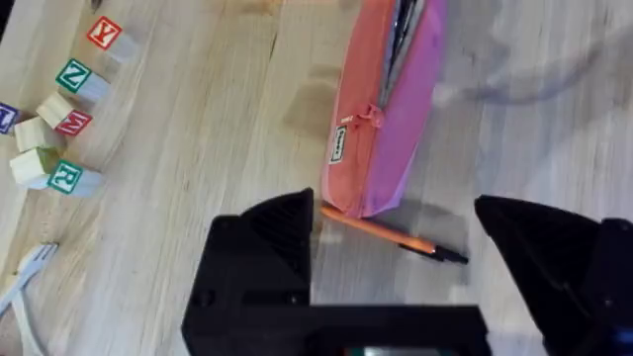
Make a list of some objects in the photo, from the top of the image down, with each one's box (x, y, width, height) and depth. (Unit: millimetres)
pink pencil case: [321, 0, 125, 218], 283 mm
wooden letter block: [87, 16, 36, 34], 377 mm
wooden letter block: [56, 58, 53, 44], 372 mm
wooden letter block: [37, 92, 55, 44], 368 mm
wooden letter block: [15, 117, 50, 35], 367 mm
wooden letter block: [10, 148, 49, 42], 359 mm
wooden letter block: [47, 159, 54, 38], 354 mm
orange pen: [320, 206, 148, 58], 339 mm
white plastic fork: [0, 243, 58, 113], 361 mm

